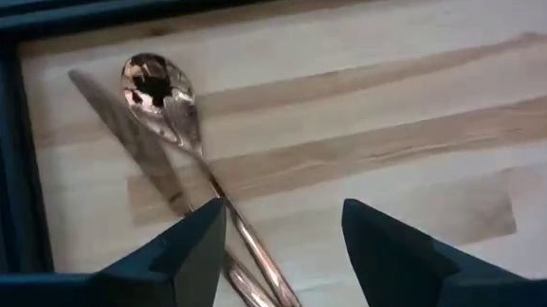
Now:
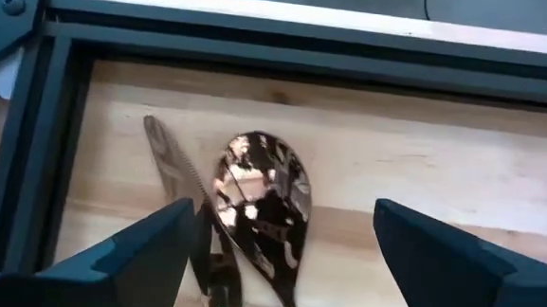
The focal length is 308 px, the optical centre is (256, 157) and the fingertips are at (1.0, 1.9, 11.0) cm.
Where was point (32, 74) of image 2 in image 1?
out of view
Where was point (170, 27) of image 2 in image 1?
[65, 2]
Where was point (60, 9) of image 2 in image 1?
out of view
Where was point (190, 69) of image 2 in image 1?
[87, 31]
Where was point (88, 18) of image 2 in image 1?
[1, 12]
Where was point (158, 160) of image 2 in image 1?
[88, 98]
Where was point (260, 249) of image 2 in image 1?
[167, 127]
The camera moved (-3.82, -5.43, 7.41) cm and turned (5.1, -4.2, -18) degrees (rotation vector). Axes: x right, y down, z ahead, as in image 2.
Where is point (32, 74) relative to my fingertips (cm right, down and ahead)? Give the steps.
Same point in image 1: out of view, so can't triangulate
Depth by eye ≈ 13.1 cm
Right of the camera ≈ -9.7 cm
Down from the camera ≈ -3.6 cm
Offset = (right, down, depth) - fingertips = (-9.7, -3.6, 13.1) - (1.0, 1.9, 11.0) = (-10.7, -5.5, 2.1) cm
Is that point where the fingertips would close? no
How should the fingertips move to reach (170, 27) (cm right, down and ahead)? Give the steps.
Same point in image 1: (65, 2)
Lens distortion: small, but the shift is too small to rely on once the turn is undone
Depth by eye ≈ 13.7 cm
Right of the camera = (x - centre x) * depth / focal length = (170 - 256) * 13.7 / 308 = -3.8 cm
Down from the camera = (y - centre y) * depth / focal length = (27 - 157) * 13.7 / 308 = -5.8 cm
Offset = (right, down, depth) - fingertips = (-3.8, -5.8, 13.7) - (1.0, 1.9, 11.0) = (-4.8, -7.7, 2.7) cm
Is that point where the fingertips would close? no
